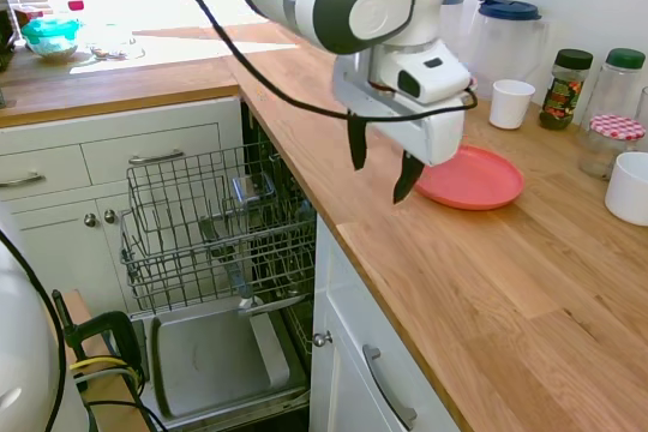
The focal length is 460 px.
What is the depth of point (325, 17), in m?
0.391
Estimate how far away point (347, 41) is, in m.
0.406
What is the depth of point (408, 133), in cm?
52.5
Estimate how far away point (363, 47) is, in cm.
41.6
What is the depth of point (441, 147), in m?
0.492
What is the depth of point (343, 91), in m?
0.609
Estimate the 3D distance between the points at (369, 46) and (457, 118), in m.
0.138
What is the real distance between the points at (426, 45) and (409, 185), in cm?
18.5
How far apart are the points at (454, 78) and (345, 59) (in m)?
0.156
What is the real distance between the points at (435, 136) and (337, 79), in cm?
17.8
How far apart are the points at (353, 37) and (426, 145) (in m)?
0.164
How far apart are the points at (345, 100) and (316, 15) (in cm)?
22.6
